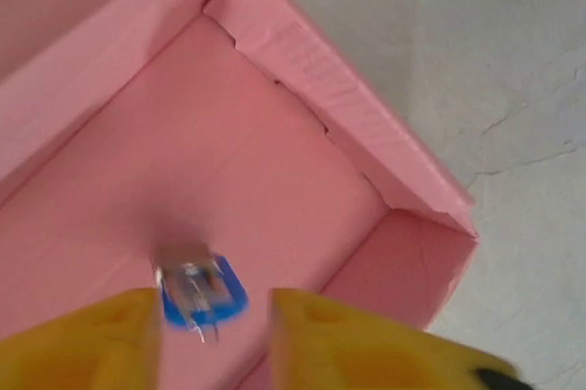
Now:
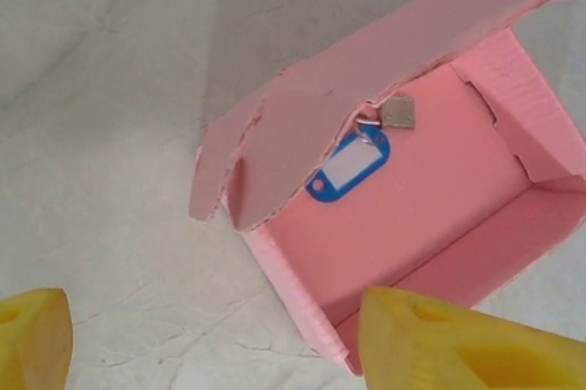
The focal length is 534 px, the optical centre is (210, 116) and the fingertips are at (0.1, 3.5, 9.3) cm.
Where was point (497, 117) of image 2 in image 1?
[327, 126]
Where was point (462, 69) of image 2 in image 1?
[263, 64]
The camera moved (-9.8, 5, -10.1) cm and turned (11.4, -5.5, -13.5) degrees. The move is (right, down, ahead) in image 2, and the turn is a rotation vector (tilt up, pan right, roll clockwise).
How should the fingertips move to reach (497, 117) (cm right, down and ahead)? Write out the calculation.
Match in image 1: (327, 126)
Lens distortion: small
Corrected for the turn = (327, 126) rotated by (-11.4, 5.5, 13.5) degrees = (367, 270)
Shift in y = 270 − 117 = 153 px
Pixels from centre = 270 − 116 = 154 px
Depth = (focal length × move down − pixels from centre × move ahead) ÷ shift = (534 × 5 − 154 × (-10.1)) ÷ 153 = (2670 − (-1555.4)) ÷ 153 = 4225.4 ÷ 153 = 27.6 cm
Right of the camera ≈ 15.0 cm
Down from the camera ≈ 0.0 cm
From the fingertips = (right, down, depth) − fingertips = (15.0, 0.0, 27.6) − (0.1, 3.5, 9.3) = (14.9, -3.5, 18.3) cm
Would closing now pinch that exact spot? no
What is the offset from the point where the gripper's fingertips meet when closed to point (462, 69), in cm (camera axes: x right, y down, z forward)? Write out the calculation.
Match in image 1: (263, 64)
Lens distortion: small
Corrected for the turn = (263, 64) rotated by (-11.4, 5.5, 13.5) degrees = (314, 190)
Shift in x = 314 − 462 = -148 px
Pixels from centre = 314 − 210 = 104 px
Depth = (focal length × move right − pixels from centre × move ahead) ÷ shift = (534 × (-9.8) − 104 × (-10.1)) ÷ (-148) = (-5233.2 − (-1050.4)) ÷ (-148) = -4182.8 ÷ (-148) = 28.3 cm
Right of the camera = (x − centre x) × depth ÷ focal length = (462 − 210) × 28.3 ÷ 534 = 13.4 cm
Down from the camera = (y − centre y) × depth ÷ focal length = (69 − 116) × 28.3 ÷ 534 = -2.5 cm
From the fingertips = (right, down, depth) − fingertips = (13.4, -2.5, 28.3) − (0.1, 3.5, 9.3) = (13.3, -6.0, 19.0) cm
Would closing now pinch that exact spot? no
